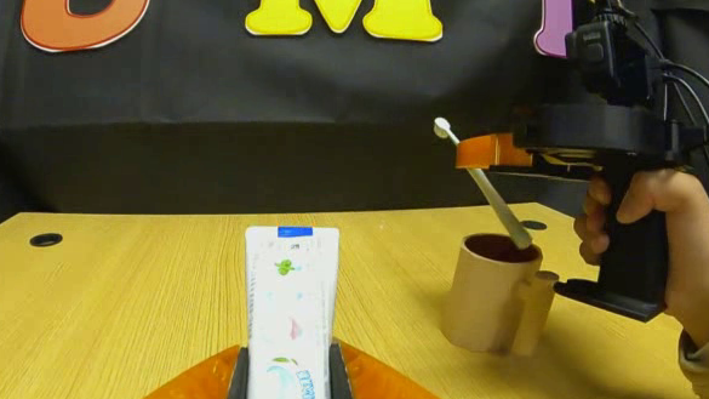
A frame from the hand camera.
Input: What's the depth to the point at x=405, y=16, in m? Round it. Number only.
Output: 0.61
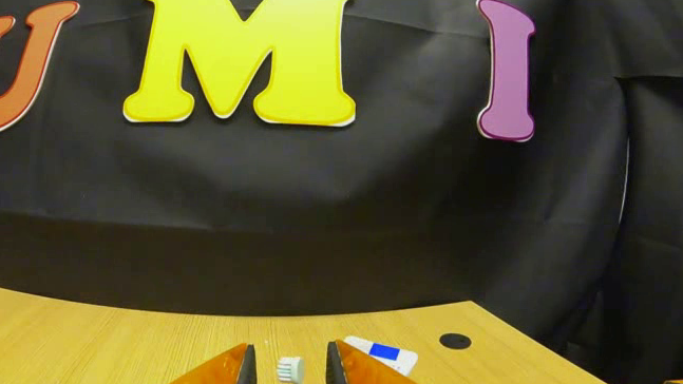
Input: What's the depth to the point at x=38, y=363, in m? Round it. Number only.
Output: 0.23
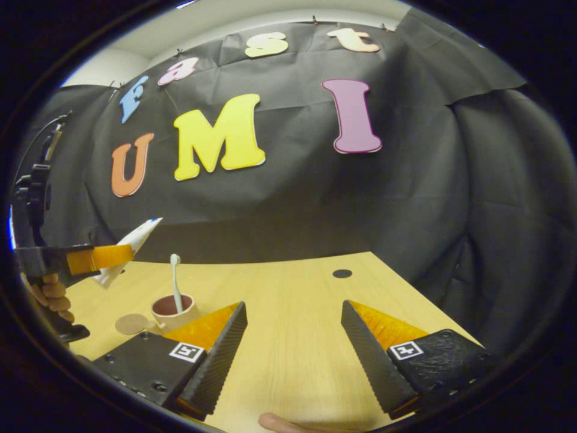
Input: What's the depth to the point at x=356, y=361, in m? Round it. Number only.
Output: 0.19
